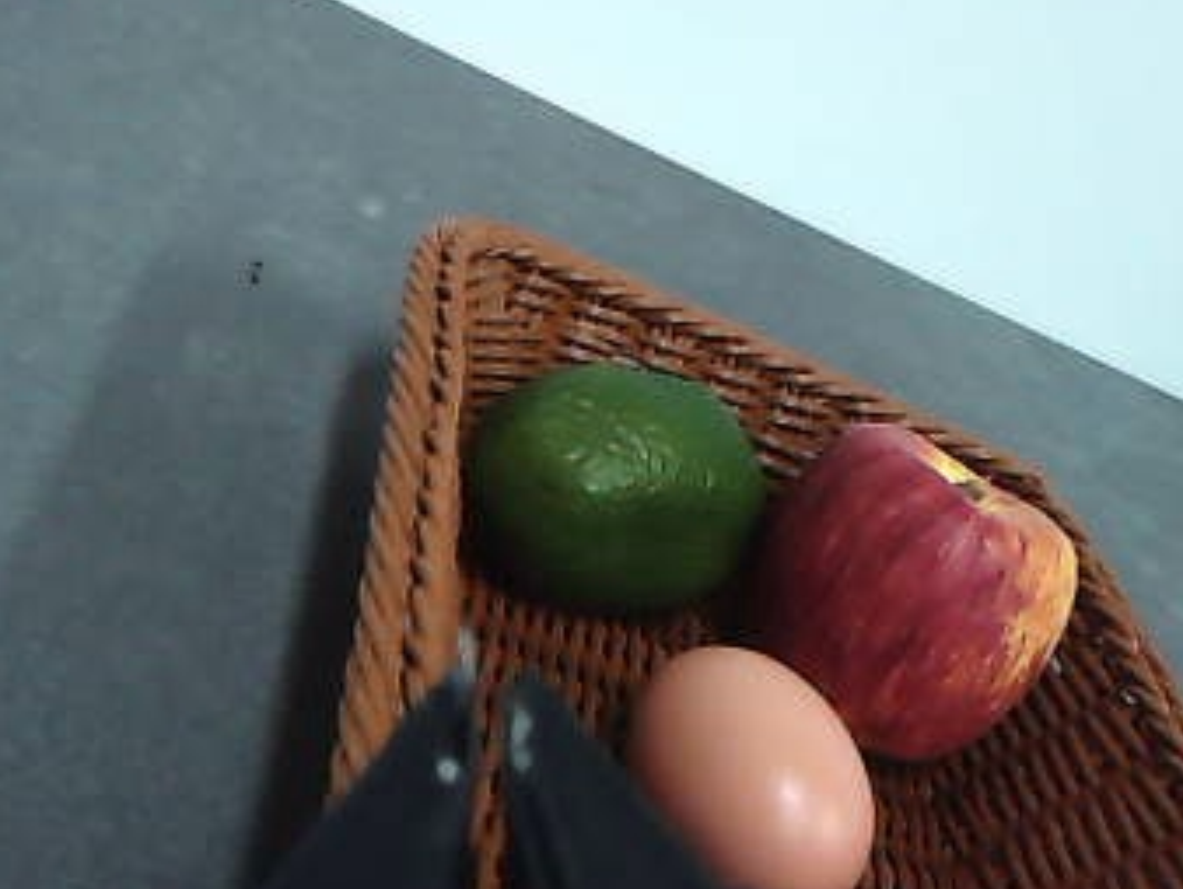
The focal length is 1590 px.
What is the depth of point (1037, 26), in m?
0.73
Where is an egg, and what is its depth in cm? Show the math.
Position in the image: (747, 778)
Edge pixels: (657, 672), (860, 875)
Span in pixels = √((860 - 657)² + (875 - 672)²) = 287 px
Real span ≈ 5.4 cm
Depth = focal length × real span / span in pixels = 1590 × 5.4 / 287 = 29.9 cm
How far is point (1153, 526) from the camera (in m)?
0.65
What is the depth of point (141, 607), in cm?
33.3
